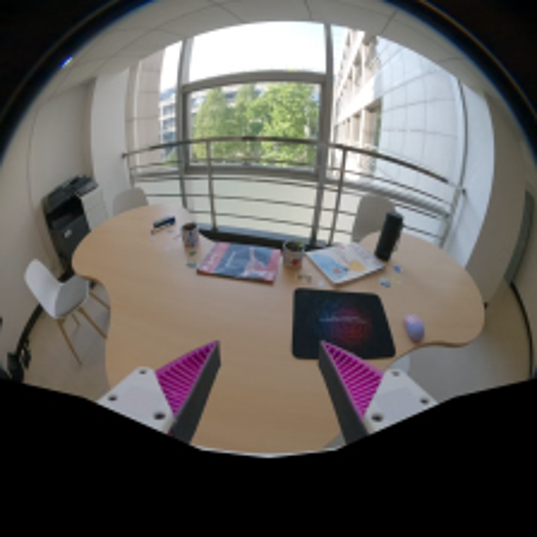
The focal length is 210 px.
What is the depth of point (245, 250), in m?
0.840
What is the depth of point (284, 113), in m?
1.539
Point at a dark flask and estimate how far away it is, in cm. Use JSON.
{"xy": [389, 233], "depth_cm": 75.5}
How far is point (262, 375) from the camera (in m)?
0.441
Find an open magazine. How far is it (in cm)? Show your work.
Location: (236, 262)
Opposite edges: (208, 258), (277, 266)
Apparent span = sqrt((277 - 208)**2 + (266 - 258)**2) = 69 px
True span ~ 26.7 cm
Distance from the camera = focal length * true span / apparent span = 210 * 26.7 / 69 = 81.3 cm
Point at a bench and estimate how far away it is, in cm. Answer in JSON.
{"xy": [169, 300], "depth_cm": 61.1}
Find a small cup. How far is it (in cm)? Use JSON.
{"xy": [293, 252], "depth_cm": 70.5}
